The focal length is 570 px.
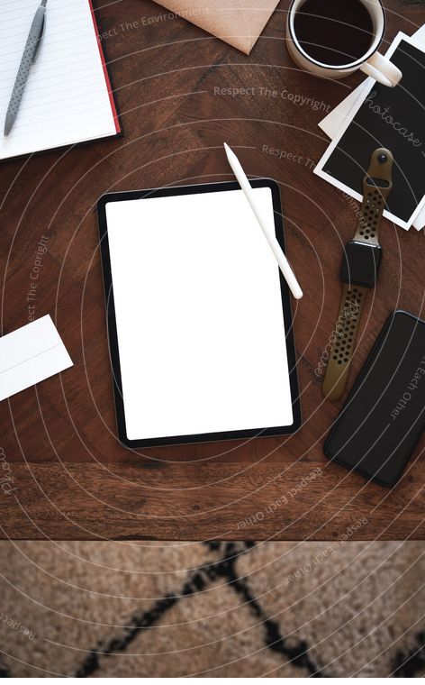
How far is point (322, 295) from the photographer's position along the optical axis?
2.07 feet

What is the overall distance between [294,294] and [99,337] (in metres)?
0.22

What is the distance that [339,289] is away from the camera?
0.63 meters

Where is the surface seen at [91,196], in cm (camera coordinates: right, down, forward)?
(-14, -17, 64)

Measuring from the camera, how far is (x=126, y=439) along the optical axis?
0.63 meters

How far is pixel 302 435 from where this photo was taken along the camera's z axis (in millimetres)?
627

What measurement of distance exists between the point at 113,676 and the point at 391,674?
0.34m

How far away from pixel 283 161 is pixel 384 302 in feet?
0.63

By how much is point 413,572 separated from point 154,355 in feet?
1.34

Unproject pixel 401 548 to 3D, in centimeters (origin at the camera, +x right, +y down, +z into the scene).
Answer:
(23, 25, 68)

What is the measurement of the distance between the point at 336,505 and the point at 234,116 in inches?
17.7

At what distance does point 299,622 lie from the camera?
705 mm

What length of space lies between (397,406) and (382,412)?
0.06ft

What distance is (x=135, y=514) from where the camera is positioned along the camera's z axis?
2.11 ft

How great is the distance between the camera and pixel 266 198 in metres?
0.62

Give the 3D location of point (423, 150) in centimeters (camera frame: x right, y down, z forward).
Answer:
(23, -21, 62)

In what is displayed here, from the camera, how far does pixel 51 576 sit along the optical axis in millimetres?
685

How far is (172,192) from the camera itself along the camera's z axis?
0.63m
